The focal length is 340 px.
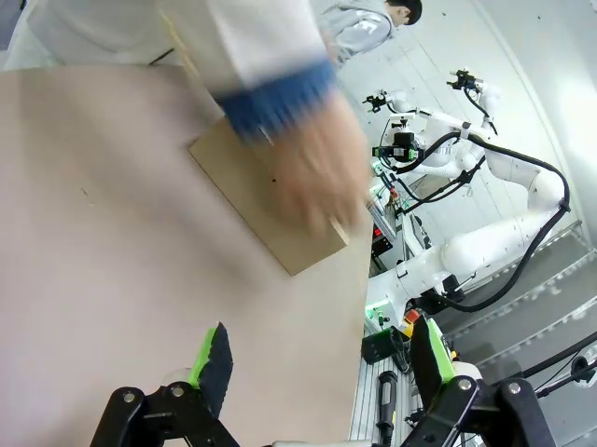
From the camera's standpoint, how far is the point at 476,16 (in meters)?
2.561

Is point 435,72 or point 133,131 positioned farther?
point 435,72

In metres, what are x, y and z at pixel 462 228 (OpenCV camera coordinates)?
(1.883, -0.001, 3.597)

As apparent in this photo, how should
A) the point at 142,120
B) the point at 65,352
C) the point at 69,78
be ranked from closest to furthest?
the point at 65,352 < the point at 69,78 < the point at 142,120

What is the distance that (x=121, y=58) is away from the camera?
1.330ft

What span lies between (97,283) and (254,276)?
0.704 feet

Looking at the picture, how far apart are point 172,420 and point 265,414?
26.0cm

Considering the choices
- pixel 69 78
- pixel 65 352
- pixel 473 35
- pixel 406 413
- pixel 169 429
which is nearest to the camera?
pixel 169 429

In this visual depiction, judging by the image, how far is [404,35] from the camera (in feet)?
9.375

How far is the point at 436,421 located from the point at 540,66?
340.6 cm

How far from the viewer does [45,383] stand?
0.534 ft

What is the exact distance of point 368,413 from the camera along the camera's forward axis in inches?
29.37

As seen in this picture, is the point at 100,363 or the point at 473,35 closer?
the point at 100,363

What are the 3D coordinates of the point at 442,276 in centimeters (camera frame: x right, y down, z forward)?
(42.9, 14.2, 94.3)

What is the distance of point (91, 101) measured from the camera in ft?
1.066

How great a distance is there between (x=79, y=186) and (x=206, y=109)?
0.330 meters

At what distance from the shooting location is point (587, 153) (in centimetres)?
223.5

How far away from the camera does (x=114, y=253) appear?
0.881 feet

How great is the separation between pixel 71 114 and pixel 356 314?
0.561 meters

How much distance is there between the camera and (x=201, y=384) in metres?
0.102

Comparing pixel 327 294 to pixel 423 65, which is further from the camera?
pixel 423 65

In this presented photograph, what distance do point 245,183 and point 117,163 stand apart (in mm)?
176

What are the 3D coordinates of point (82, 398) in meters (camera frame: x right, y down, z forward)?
(-0.150, 0.118, 0.180)
